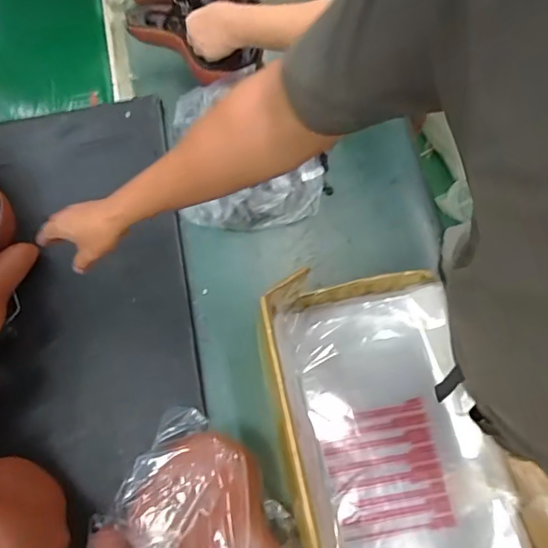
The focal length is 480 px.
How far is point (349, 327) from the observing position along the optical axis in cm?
74.2

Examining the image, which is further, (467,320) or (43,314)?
(43,314)

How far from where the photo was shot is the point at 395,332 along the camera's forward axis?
0.743 metres

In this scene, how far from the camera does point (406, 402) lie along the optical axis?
2.347ft

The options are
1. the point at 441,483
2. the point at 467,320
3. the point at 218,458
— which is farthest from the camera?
the point at 441,483

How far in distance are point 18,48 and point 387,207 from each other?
1.065 m

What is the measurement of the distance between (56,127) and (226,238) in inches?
14.60

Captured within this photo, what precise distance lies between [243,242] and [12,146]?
18.31 inches

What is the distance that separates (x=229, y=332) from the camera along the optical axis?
31.41 inches

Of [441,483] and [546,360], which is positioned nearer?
[546,360]

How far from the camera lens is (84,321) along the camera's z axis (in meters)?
0.771

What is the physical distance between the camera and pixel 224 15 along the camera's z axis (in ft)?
2.534

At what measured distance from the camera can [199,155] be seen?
0.530 meters

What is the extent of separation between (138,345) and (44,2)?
945 millimetres

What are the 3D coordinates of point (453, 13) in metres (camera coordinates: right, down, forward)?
(0.099, -0.144, 0.283)

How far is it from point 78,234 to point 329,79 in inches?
15.68

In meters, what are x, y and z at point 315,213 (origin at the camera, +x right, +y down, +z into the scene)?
(0.070, -0.102, 0.848)

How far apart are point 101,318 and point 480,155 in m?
0.637

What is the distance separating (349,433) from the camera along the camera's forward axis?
694 mm

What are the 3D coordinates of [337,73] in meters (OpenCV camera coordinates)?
(0.046, -0.146, 0.365)

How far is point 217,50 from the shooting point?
79.8 centimetres

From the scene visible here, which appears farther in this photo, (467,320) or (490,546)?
(490,546)

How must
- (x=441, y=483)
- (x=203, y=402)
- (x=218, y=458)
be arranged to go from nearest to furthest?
(x=218, y=458)
(x=441, y=483)
(x=203, y=402)
